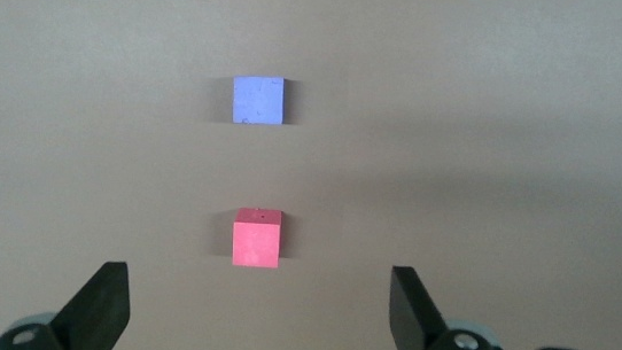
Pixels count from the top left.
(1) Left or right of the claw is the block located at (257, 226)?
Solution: For alignment with the block located at (257, 226), the direction of travel is left.
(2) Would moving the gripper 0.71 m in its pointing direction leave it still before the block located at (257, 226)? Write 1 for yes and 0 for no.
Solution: 0
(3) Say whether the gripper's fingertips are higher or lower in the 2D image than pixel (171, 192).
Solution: In the 2D image, the gripper's fingertips appear lower than pixel (171, 192).
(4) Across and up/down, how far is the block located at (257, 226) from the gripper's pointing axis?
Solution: In the tool frame, pointing the fingers straight at the block located at (257, 226) calls for a shift of 0.030 m left and 0.108 m down.
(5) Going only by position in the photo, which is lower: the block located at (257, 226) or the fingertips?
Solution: In the photo, the fingertips appear lower than the block located at (257, 226).
